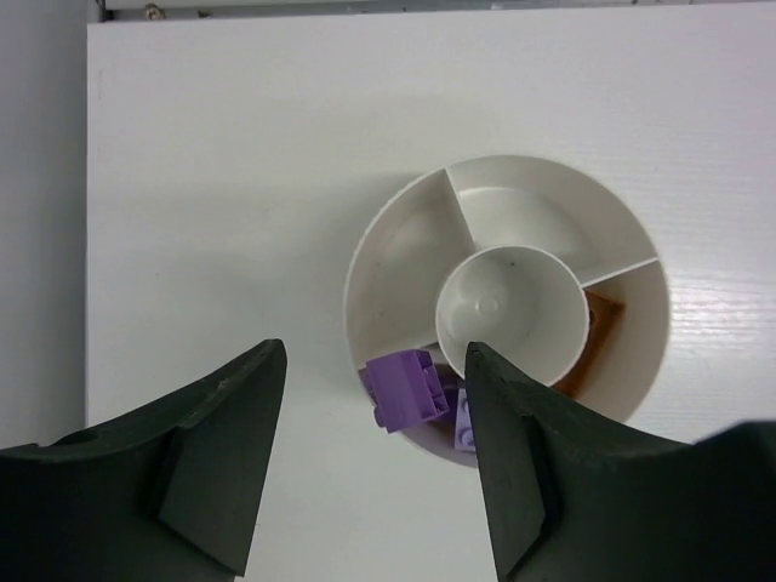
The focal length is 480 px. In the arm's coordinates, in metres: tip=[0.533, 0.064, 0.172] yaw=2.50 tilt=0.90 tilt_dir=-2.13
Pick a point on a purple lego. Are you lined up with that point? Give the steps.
Purple lego: pixel (403, 384)
Where the gripper would land if lowered straight down: (407, 325)
Gap right in the picture ~ 0.005 m
Gap up in the picture ~ -0.020 m
Picture right, in the arm's axes = (cos(yaw), sin(yaw)) = (cos(2.50), sin(2.50)) = (-0.801, 0.598)
Picture up, in the arm's axes = (-sin(yaw), cos(yaw)) = (-0.598, -0.801)
Move = gap right * picture right + gap up * picture up = 0.005 * (-0.801, 0.598) + (-0.020) * (-0.598, -0.801) = (0.008, 0.019) m
Target = tip + move = (0.533, 0.064) + (0.008, 0.019) = (0.541, 0.083) m
Length of the move = sqrt(0.008**2 + 0.019**2) = 0.021 m
Lined up (within 0.02 m)? 0.021 >= 0.02, so no
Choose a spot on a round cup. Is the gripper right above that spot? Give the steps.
Round cup: pixel (515, 300)
Where the gripper would land if lowered straight down: (407, 325)
Gap right in the picture ~ 0.065 m
Gap up in the picture ~ 0.015 m
Picture right, in the arm's axes = (cos(yaw), sin(yaw)) = (cos(2.50), sin(2.50)) = (-0.801, 0.598)
Picture up, in the arm's axes = (-sin(yaw), cos(yaw)) = (-0.598, -0.801)
Move = gap right * picture right + gap up * picture up = 0.065 * (-0.801, 0.598) + 0.015 * (-0.598, -0.801) = (-0.061, 0.027) m
Target = tip + move = (0.533, 0.064) + (-0.061, 0.027) = (0.472, 0.091) m
Length of the move = sqrt((-0.061)**2 + 0.027**2) = 0.067 m
Lined up (within 0.02 m)? 0.067 >= 0.02, so no
